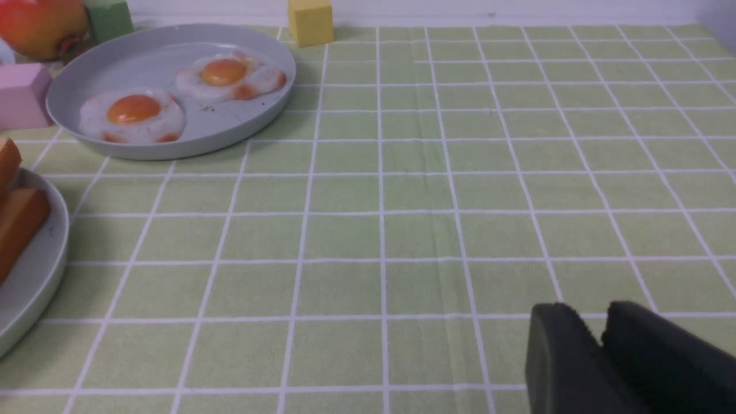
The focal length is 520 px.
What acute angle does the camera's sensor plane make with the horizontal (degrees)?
approx. 47°

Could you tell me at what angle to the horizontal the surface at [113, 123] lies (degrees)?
approx. 4°

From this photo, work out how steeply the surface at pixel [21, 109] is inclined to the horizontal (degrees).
approx. 90°

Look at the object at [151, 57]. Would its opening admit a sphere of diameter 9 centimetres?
yes

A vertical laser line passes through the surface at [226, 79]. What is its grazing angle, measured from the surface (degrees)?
approx. 83°

